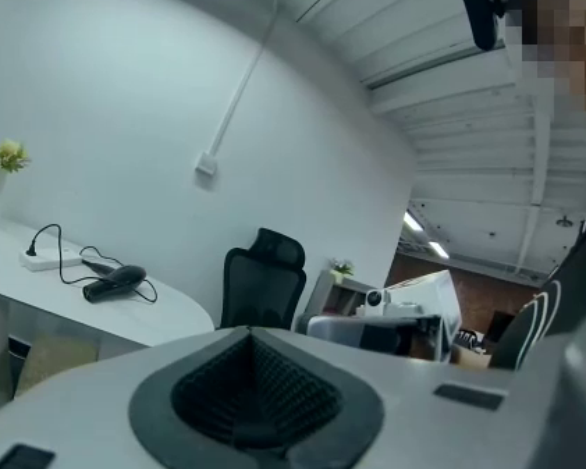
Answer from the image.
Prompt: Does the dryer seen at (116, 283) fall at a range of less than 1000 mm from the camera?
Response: Yep

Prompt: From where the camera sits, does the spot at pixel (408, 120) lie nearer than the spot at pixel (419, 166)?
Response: Yep

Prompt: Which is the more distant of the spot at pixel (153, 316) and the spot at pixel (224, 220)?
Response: The spot at pixel (224, 220)

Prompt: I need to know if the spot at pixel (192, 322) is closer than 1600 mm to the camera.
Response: Yep

